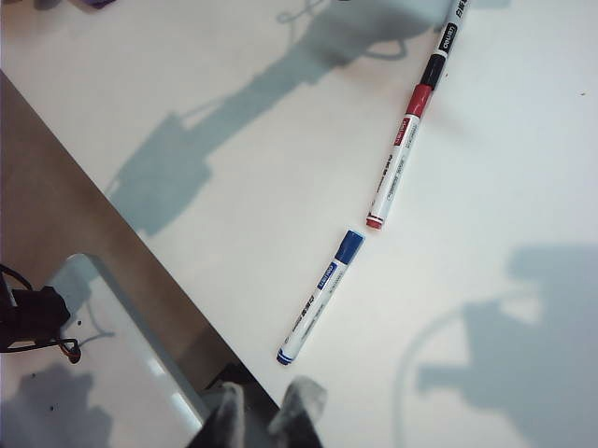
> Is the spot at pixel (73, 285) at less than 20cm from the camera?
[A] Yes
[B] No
[B] No
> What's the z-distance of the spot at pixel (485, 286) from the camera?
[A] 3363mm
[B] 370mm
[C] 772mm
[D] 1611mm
[B] 370mm
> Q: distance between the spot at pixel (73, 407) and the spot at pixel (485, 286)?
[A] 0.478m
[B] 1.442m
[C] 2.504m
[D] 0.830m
[A] 0.478m
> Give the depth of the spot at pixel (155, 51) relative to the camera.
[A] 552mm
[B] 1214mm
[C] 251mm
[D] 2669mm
[A] 552mm
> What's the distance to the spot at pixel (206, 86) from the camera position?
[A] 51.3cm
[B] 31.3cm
[A] 51.3cm
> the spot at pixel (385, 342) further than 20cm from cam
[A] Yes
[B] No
[A] Yes
